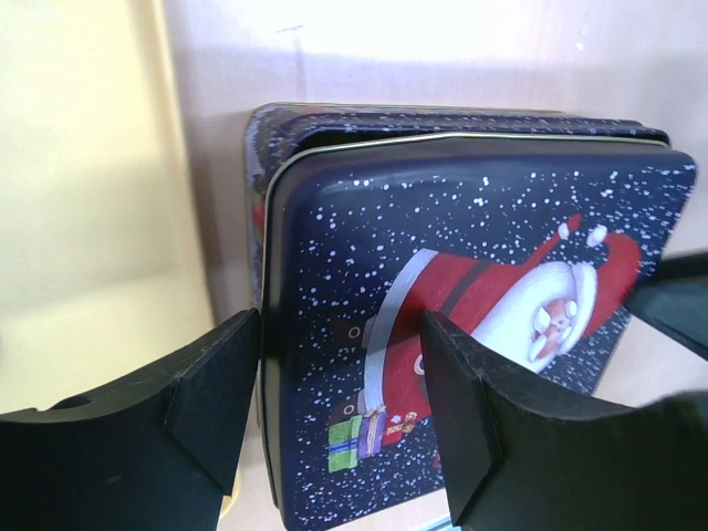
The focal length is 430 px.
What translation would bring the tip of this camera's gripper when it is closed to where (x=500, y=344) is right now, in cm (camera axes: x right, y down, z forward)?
(6.3, 1.3, 2.1)

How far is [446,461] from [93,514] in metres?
0.080

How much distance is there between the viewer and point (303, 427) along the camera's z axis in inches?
5.92

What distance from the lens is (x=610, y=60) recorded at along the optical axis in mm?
219

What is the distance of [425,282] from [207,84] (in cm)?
10.2

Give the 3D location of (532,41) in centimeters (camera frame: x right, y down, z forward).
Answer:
(8.0, -10.5, 19.6)

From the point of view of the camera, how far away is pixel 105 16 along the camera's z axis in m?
0.131

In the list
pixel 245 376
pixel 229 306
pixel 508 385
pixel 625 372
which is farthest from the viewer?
pixel 625 372

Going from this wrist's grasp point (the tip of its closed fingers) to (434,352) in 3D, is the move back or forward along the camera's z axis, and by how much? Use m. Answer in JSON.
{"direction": "back", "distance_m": 0.024}

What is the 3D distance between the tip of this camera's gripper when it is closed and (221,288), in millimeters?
63

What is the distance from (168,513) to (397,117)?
0.127 meters

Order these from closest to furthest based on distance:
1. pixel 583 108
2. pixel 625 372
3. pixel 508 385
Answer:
1. pixel 508 385
2. pixel 583 108
3. pixel 625 372

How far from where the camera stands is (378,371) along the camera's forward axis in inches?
5.94

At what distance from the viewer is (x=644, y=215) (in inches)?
6.65

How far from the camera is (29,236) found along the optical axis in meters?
0.146

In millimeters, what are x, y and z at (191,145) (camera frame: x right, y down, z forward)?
(-60, -46, 157)

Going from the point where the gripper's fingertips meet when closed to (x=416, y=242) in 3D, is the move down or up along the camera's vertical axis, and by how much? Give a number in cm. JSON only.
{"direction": "up", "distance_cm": 2.5}

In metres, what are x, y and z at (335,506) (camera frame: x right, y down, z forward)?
(-0.009, 0.097, 0.178)

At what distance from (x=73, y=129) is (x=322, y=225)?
0.301 ft

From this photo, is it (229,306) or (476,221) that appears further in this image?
(229,306)

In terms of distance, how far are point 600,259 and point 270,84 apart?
0.476 feet

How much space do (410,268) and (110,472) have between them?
3.73 inches

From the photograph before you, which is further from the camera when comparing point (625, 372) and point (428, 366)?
point (625, 372)

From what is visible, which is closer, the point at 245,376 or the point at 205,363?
the point at 205,363

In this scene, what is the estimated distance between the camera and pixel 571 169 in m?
0.145

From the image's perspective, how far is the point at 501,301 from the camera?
160mm

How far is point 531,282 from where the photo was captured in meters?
0.161
